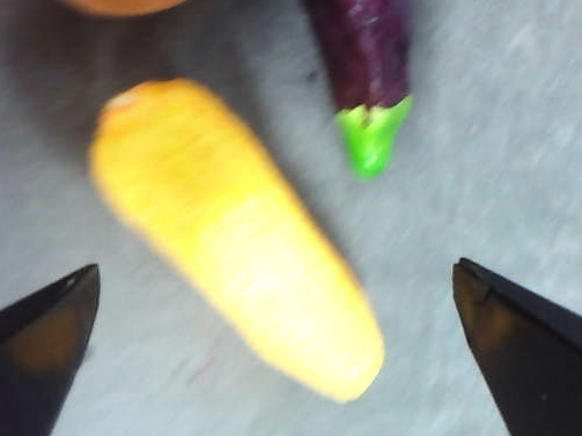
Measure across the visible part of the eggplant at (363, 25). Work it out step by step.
Actual size ≈ 3.2 cm
Opposite edges: (316, 38), (409, 14)
Size in pixels = √((409 - 316)² + (38 - 14)²) = 96 px
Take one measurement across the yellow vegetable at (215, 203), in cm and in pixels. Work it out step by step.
Actual size ≈ 12.8 cm
Opposite edges: (112, 100), (379, 367)
Size in pixels = √((379 - 112)² + (367 - 100)²) = 378 px
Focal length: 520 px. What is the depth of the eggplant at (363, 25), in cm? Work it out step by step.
Depth = focal length · actual size / size in pixels = 520 · 3.2 / 96 = 17.3 cm
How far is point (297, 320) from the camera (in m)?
0.164
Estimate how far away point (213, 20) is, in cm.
18.0
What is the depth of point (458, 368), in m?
0.242
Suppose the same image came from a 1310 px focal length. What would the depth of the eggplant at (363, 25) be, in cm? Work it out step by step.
Depth = focal length · actual size / size in pixels = 1310 · 3.2 / 96 = 43.7 cm
